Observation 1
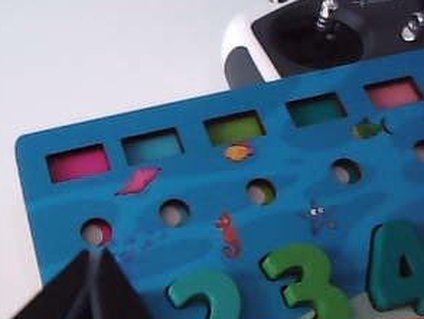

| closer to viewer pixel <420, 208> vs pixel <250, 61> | pixel <420, 208> |
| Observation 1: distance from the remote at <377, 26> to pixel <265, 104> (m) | 0.090 |
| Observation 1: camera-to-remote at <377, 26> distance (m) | 0.352 |
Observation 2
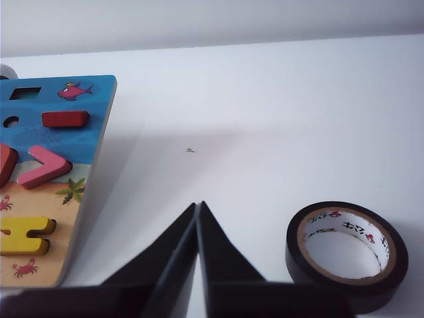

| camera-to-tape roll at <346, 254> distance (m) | 0.185 |
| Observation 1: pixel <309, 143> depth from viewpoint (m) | 0.286 |
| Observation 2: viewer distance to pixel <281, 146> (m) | 0.284 |
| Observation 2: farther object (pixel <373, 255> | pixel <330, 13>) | pixel <330, 13> |
